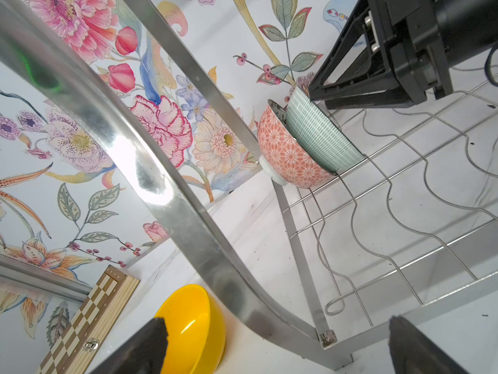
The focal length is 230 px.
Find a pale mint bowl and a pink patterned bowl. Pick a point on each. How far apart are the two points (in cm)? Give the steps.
Pale mint bowl: pixel (321, 139), depth ~ 23.4 cm
Pink patterned bowl: pixel (282, 150), depth ~ 23.9 cm
Offset in the image plane ~ 4.0 cm
Depth offset = 23.9 - 23.4 = 0.5 cm
Straight-line distance = sqrt(offset in the image plane**2 + depth offset**2) = sqrt(4.0**2 + 0.5**2) = 4.0 cm
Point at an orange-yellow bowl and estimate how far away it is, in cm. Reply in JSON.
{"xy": [190, 312], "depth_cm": 30.1}
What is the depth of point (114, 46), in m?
0.354
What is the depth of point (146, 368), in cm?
8.2
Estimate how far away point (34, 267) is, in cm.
54.4
